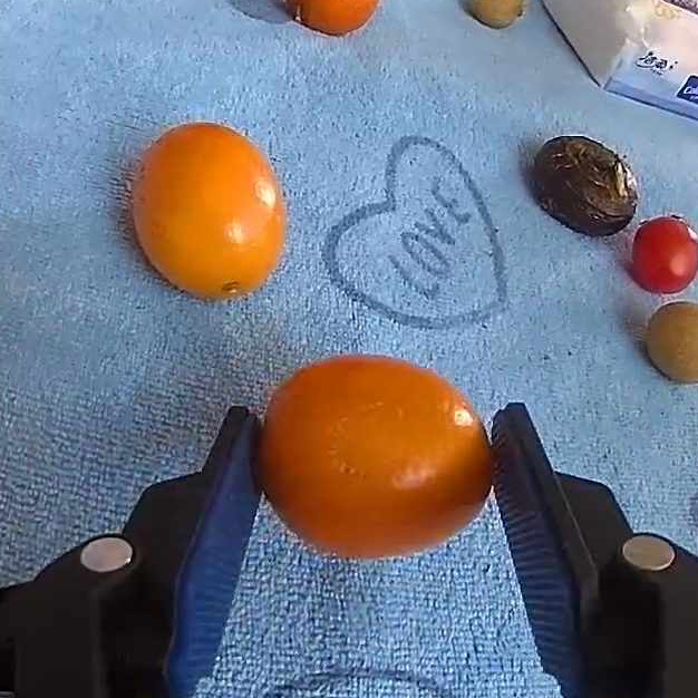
(1) Measure the width of the dark round fruit at x=584, y=183 from the image. [millimeters] Number only.
Solution: 41
(2) How wide must the gripper open to fit around the orange at x=374, y=455? [millimeters] Number only.
Solution: 39
(3) How far from the red tomato at x=665, y=249 is the orange at x=374, y=455? [millimeters] Number only.
Solution: 160
